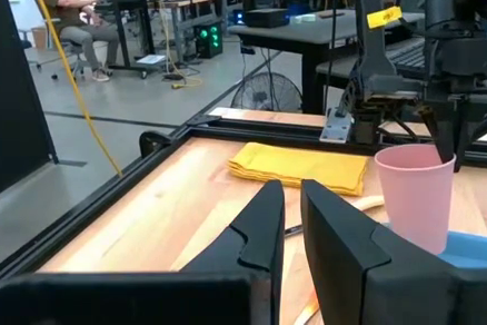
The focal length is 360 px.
Along the tool's pointing axis, how far past the tip is the pink cup?
(1) 0.363 m
(2) 0.222 m

2

Does the pink cup lie on the left-hand or right-hand side of the gripper?
(1) right
(2) left

1

